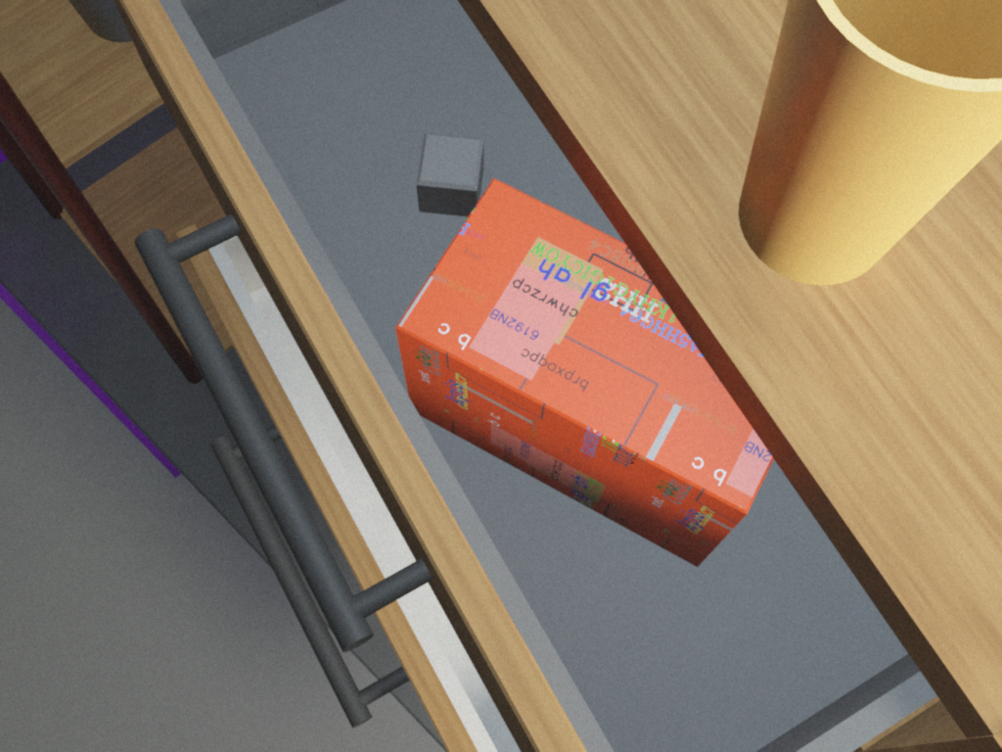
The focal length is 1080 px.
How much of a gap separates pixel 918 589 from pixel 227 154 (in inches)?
9.87

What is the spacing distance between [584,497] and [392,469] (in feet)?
0.313

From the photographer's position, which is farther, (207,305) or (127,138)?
(127,138)

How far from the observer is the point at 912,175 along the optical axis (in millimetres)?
254

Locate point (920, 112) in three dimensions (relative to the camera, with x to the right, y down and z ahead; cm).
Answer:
(8.8, -5.6, 22.8)

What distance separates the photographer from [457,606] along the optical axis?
1.007 feet

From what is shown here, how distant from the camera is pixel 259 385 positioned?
1.802 ft

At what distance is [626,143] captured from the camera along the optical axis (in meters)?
0.340

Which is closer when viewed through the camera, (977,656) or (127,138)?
(977,656)

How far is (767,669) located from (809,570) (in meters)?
0.039

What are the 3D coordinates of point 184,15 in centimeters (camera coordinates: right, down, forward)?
(-11.6, -13.2, 39.8)

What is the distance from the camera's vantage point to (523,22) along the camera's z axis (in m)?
0.357

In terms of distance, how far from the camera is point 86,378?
4.237 feet

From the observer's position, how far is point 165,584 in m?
1.621

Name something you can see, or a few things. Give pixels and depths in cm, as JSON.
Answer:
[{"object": "block", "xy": [450, 174], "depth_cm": 42.3}]

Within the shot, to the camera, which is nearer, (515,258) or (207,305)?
(515,258)

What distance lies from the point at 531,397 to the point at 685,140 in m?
0.095

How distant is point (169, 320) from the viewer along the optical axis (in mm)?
890
